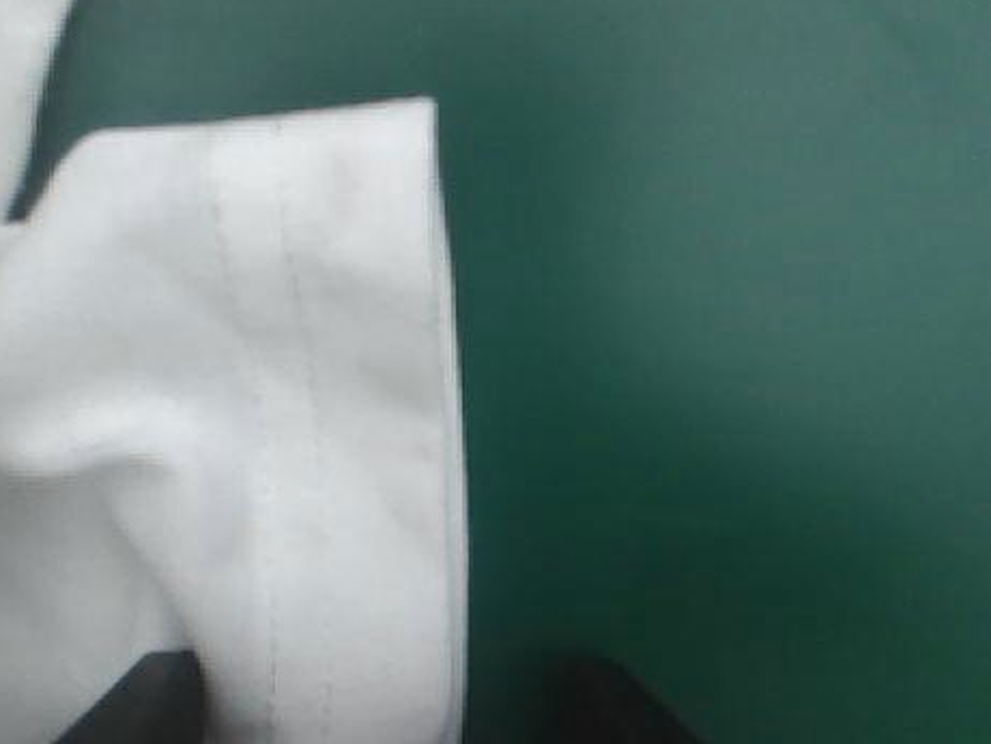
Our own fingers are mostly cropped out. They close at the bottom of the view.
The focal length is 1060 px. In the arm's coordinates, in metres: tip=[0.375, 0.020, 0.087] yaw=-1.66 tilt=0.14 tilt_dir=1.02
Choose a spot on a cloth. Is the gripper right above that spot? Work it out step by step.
Cloth: pixel (5, 461)
Spot straight below the gripper: (378, 732)
Offset right in the picture ≈ -0.039 m
Offset up in the picture ≈ 0.033 m
Picture right, in the arm's axes = (cos(yaw), sin(yaw)) = (cos(-1.66), sin(-1.66)) = (-0.089, -0.996)
Picture up, in the arm's axes = (-sin(yaw), cos(yaw)) = (0.996, -0.089)
Move = offset right * picture right + offset up * picture up = -0.039 * (-0.089, -0.996) + 0.033 * (0.996, -0.089) = (0.036, 0.036) m
New position = tip + move = (0.375, 0.020) + (0.036, 0.036) = (0.411, 0.056) m
Distance to move = sqrt(0.036^2 + 0.036^2) = 0.051 m
Lined up (within 0.02 m)? 0.051 >= 0.02, so no
